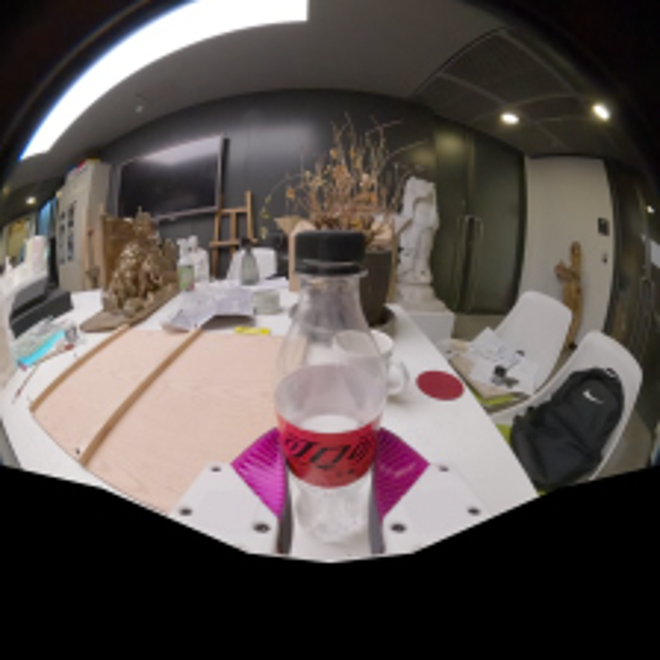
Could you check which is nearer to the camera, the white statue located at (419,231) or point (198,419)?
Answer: Point (198,419)
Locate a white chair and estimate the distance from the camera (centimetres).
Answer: (534,337), 95.0 cm
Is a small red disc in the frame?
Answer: Yes
